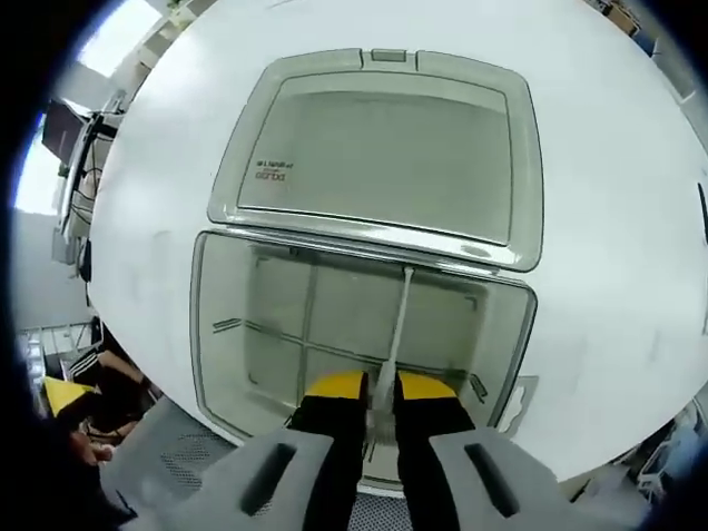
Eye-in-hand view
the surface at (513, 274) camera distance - 11.4 centimeters
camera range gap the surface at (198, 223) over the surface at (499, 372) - 7.9 centimeters
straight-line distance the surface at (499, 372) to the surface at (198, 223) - 22.8 centimeters
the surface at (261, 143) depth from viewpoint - 11.5 centimeters
